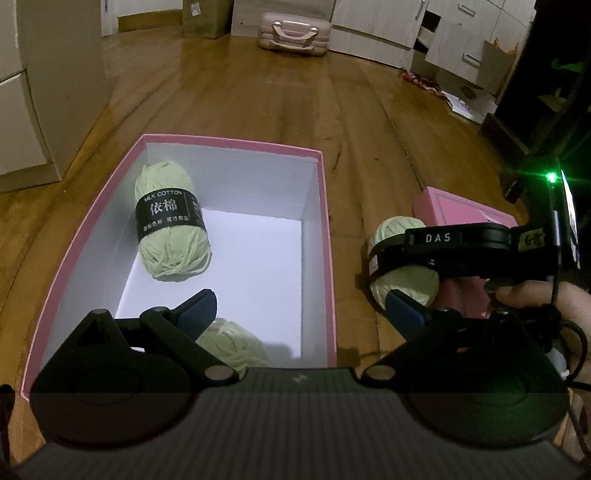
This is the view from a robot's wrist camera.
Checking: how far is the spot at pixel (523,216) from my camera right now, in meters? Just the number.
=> 0.494
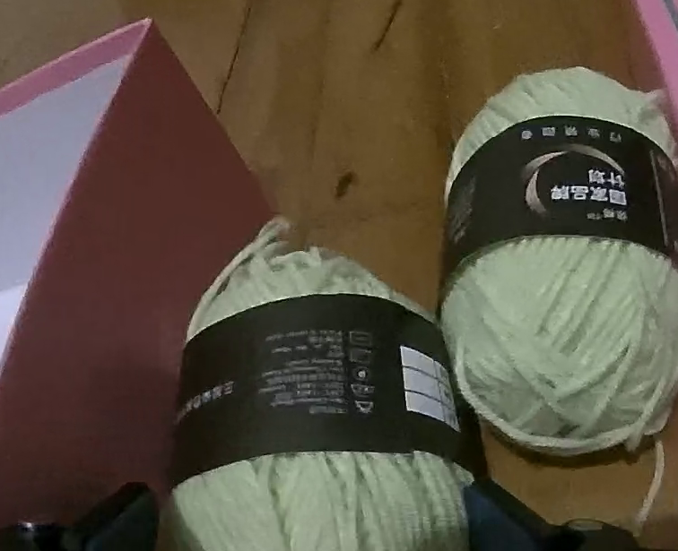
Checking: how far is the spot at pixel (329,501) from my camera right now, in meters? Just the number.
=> 0.118
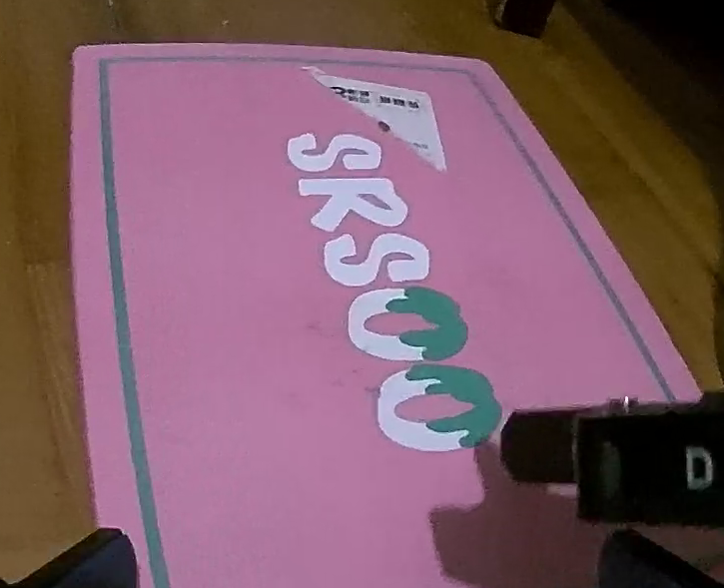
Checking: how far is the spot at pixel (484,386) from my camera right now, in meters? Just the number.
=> 0.222
